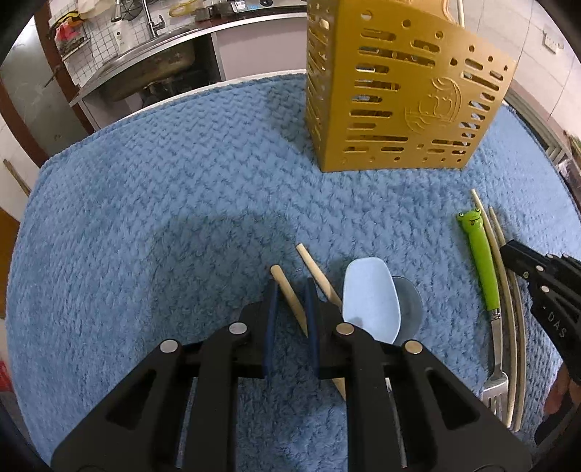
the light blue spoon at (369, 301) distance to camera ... 4.2 inches
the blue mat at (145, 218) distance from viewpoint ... 6.0 inches
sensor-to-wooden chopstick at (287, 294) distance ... 4.8 inches
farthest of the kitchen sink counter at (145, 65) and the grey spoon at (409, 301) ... The kitchen sink counter
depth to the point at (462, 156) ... 6.0 inches
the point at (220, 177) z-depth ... 6.5 inches
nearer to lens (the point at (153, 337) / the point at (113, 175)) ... The point at (153, 337)
